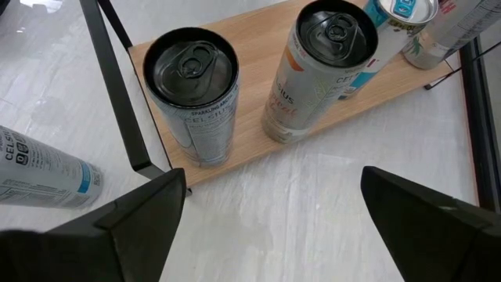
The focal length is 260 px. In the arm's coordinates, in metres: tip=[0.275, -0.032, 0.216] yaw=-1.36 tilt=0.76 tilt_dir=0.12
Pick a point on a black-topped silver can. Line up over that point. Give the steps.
Black-topped silver can: pixel (190, 67)
Spot straight below the gripper: (243, 226)
Gap right in the picture ≈ -0.043 m
Gap up in the picture ≈ 0.072 m
Picture right, in the arm's axes = (cos(yaw), sin(yaw)) = (cos(-1.36), sin(-1.36)) = (0.209, -0.978)
Picture up, in the arm's axes = (-sin(yaw), cos(yaw)) = (0.978, 0.209)
Move = gap right × picture right + gap up × picture up = -0.043 × (0.209, -0.978) + 0.072 × (0.978, 0.209) = (0.061, 0.057) m
New position = tip + move = (0.275, -0.032) + (0.061, 0.057) = (0.336, 0.025) m
Distance to move = √(0.061² + 0.057²) = 0.083 m
Already lined up (within 0.02 m)? 0.083 ≥ 0.02, so no
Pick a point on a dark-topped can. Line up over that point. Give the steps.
Dark-topped can: pixel (331, 45)
Spot straight below the gripper: (243, 226)
Gap right in the picture ≈ 0.043 m
Gap up in the picture ≈ 0.094 m
Picture right, in the arm's axes = (cos(yaw), sin(yaw)) = (cos(-1.36), sin(-1.36)) = (0.209, -0.978)
Picture up, in the arm's axes = (-sin(yaw), cos(yaw)) = (0.978, 0.209)
Move = gap right × picture right + gap up × picture up = 0.043 × (0.209, -0.978) + 0.094 × (0.978, 0.209) = (0.101, -0.022) m
New position = tip + move = (0.275, -0.032) + (0.101, -0.022) = (0.376, -0.054) m
Distance to move = √(0.101² + (-0.022)²) = 0.103 m
Already lined up (within 0.02 m)? 0.103 ≥ 0.02, so no
